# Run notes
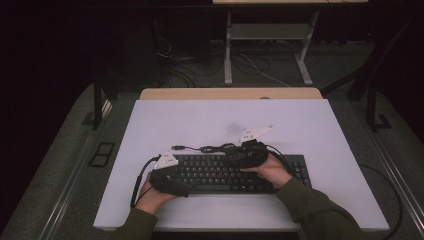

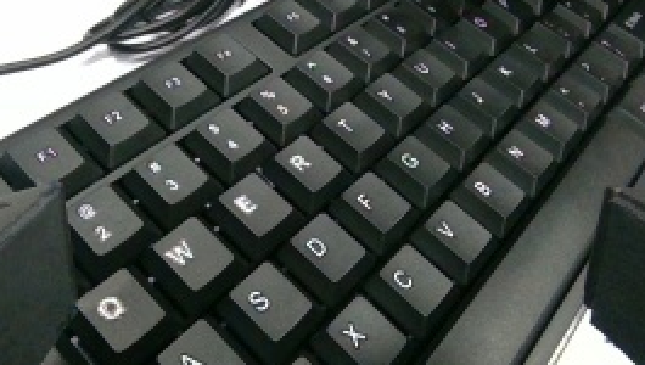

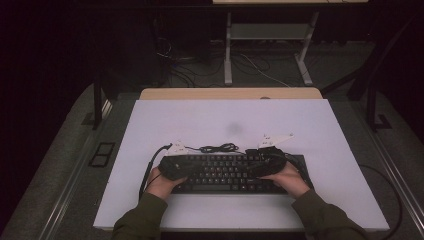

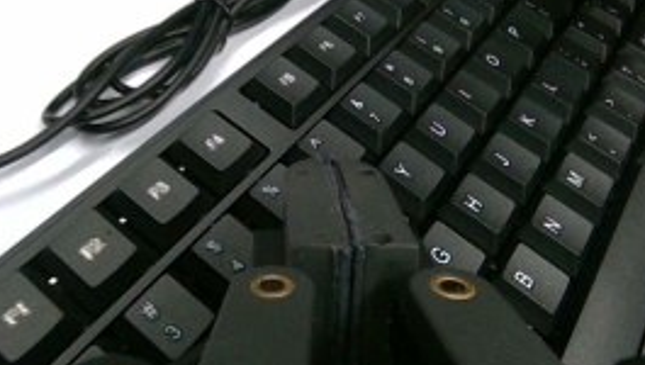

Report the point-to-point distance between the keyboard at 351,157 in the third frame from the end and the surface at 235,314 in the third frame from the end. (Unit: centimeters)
5.3 cm
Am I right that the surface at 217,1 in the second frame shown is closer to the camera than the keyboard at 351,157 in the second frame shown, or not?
no
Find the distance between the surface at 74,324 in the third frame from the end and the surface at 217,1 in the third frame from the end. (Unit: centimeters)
12.0 cm
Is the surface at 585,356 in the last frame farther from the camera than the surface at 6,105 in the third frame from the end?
no
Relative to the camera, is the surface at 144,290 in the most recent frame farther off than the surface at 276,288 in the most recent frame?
yes
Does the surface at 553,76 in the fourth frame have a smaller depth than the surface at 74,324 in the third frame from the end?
no
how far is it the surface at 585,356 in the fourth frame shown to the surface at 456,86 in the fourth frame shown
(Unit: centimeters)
7.8 cm
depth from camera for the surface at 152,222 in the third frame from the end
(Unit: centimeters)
11.8 cm
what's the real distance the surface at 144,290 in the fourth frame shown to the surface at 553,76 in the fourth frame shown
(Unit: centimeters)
13.7 cm
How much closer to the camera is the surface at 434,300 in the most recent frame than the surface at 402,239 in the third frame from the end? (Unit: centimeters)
6.3 cm
